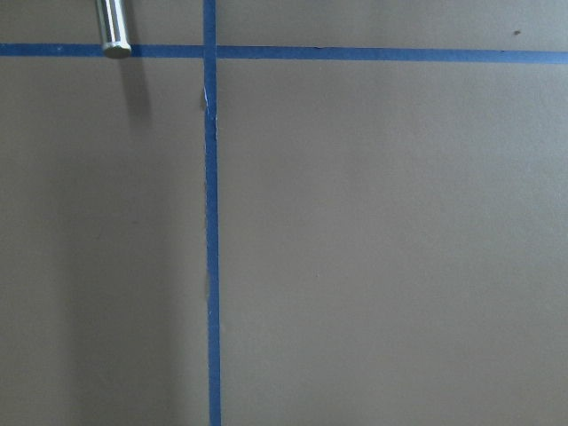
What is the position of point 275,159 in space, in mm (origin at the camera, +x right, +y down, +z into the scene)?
(-8, -43, 340)

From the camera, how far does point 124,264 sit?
33.8cm

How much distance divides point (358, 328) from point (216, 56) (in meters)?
0.257

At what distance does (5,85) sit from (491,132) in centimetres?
39.9

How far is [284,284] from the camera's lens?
1.143ft

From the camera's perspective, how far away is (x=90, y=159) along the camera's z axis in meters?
0.330

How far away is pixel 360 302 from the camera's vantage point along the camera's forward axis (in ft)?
1.161

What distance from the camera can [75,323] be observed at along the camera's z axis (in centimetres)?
33.9

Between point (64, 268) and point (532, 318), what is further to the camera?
point (532, 318)

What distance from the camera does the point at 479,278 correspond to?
1.181ft

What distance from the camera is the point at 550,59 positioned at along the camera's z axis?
350 mm

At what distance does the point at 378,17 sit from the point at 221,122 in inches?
6.13

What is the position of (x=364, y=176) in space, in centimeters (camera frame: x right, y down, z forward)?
(6.7, -3.0, 34.6)

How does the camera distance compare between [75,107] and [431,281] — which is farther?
[431,281]

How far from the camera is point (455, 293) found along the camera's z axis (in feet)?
1.179

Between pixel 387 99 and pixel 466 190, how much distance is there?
10.4 centimetres

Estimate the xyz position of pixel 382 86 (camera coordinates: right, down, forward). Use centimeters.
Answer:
(8.1, -10.4, 34.2)

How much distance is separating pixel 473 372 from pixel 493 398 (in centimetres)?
3.2

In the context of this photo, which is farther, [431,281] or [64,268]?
[431,281]

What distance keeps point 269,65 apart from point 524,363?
345 millimetres

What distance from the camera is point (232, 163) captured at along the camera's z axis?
1.110 feet
